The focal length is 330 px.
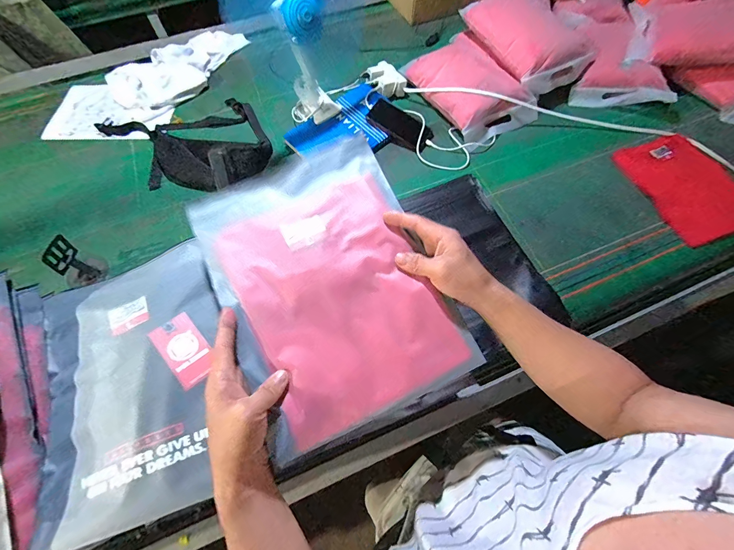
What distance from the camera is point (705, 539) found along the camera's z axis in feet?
0.61

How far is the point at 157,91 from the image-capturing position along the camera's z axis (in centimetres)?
88.7

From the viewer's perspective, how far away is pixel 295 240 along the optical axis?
1.322 feet

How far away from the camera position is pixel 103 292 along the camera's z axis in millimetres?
452

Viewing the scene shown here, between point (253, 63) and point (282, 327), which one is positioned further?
point (253, 63)

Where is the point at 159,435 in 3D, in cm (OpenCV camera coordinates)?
(-23.3, 18.0, 36.8)

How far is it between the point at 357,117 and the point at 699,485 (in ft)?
2.80

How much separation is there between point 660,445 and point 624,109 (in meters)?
0.96

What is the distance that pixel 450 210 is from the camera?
74.4 cm

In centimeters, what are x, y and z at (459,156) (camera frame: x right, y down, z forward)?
(22.8, -29.1, 80.6)

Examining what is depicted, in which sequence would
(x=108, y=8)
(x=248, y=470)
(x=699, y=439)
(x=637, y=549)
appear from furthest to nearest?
1. (x=108, y=8)
2. (x=248, y=470)
3. (x=699, y=439)
4. (x=637, y=549)

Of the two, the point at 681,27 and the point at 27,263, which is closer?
the point at 27,263

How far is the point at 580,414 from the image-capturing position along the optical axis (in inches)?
15.82

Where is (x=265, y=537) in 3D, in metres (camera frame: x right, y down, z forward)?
(-0.095, 0.246, 0.307)

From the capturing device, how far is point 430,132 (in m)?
0.84

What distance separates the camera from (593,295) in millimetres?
695

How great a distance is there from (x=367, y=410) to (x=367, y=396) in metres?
0.01

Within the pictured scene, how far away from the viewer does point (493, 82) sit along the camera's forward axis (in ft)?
2.81

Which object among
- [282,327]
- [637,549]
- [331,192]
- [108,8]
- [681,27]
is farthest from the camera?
[108,8]

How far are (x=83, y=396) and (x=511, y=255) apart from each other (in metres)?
0.72

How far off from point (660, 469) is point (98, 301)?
0.62m

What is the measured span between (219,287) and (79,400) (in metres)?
0.23

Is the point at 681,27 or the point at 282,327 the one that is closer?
the point at 282,327
